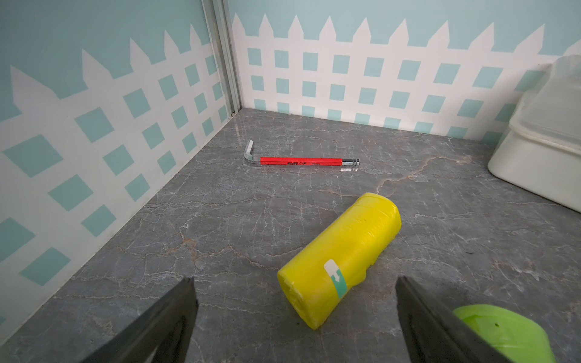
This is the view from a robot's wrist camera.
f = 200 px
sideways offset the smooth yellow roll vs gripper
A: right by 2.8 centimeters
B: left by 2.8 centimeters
A
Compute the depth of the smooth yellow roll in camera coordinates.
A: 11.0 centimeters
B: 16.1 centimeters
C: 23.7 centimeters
B
